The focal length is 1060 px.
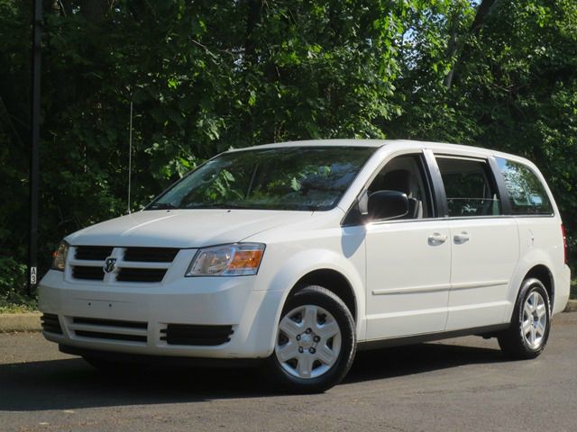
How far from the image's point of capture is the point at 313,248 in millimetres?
6891

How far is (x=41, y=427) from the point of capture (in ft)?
18.4

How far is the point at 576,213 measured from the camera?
68.6ft

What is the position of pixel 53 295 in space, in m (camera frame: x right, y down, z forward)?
(-1.55, 0.53, 6.97)

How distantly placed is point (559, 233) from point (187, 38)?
5.23m

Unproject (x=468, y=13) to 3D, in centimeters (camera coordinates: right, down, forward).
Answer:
(314, -355, 1850)

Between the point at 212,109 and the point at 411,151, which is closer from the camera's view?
the point at 411,151

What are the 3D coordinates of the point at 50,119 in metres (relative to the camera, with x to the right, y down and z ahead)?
(-3.09, -1.26, 13.74)

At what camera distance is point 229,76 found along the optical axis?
44.5 ft

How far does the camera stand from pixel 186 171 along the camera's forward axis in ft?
43.5

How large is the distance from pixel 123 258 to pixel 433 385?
2.43m

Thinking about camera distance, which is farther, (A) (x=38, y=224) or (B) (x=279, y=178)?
(A) (x=38, y=224)

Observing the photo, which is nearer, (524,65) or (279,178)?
(279,178)

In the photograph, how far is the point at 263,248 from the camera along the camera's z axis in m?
6.59

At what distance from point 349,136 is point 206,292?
8.46 m

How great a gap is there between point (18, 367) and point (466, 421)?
12.0 ft

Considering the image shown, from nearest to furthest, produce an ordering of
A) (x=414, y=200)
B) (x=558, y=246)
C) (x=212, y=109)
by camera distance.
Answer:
1. (x=414, y=200)
2. (x=558, y=246)
3. (x=212, y=109)

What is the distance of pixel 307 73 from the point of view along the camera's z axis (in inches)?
560

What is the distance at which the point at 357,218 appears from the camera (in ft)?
24.0

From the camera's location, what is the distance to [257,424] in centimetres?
582

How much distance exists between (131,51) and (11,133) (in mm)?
1959

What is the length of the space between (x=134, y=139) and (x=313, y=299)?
7155 millimetres

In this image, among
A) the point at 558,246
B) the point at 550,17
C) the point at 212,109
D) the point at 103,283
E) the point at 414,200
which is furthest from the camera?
the point at 550,17
